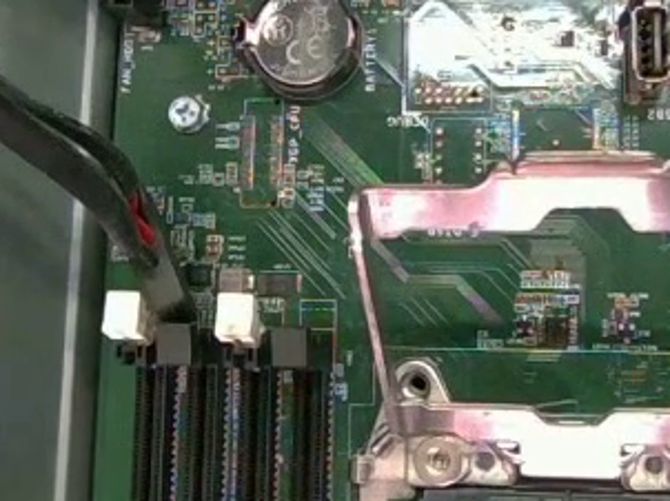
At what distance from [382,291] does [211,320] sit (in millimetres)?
32

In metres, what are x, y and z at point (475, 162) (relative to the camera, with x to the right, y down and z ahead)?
(0.027, -0.017, 0.165)

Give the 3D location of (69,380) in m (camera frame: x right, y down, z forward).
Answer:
(-0.049, 0.024, 0.172)

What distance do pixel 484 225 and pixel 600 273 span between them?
0.054 meters

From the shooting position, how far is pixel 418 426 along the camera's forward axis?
6.29 inches

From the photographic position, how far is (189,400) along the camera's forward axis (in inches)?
6.66

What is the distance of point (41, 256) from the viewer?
0.163 meters

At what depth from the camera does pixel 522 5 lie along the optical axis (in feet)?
0.543

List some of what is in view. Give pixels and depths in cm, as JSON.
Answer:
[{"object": "cpu cover", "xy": [420, 211], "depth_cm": 11.5}]

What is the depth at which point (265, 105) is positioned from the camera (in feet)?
0.575

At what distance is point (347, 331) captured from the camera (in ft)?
0.552

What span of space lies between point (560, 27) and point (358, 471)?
92 mm

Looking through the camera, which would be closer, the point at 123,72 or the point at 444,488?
the point at 444,488

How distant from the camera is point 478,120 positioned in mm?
166

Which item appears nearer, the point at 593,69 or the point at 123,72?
the point at 593,69

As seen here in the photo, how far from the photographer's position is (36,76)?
160mm

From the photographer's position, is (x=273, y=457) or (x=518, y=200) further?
(x=273, y=457)

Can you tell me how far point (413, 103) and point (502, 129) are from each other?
0.71 inches
